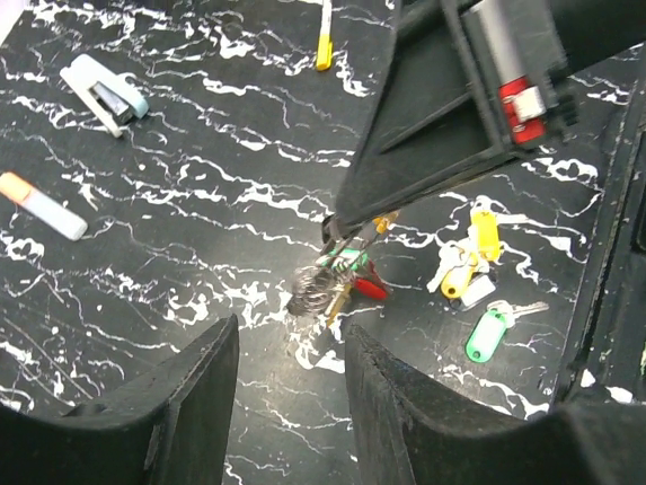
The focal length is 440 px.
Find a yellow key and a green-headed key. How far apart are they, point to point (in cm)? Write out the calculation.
Yellow key: at (484, 220), depth ≈ 41.2 cm
Green-headed key: at (492, 327), depth ≈ 38.3 cm
Gap across the image ≈ 9.7 cm
Depth gap = 41.2 - 38.3 = 2.9 cm
Straight-line distance = √(gap across the image² + depth gap²) = √(9.7² + 2.9²) = 10.1 cm
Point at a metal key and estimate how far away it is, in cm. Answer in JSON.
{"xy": [511, 310], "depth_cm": 38.9}
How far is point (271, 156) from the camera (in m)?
0.46
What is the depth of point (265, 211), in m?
0.44
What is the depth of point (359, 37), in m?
0.49
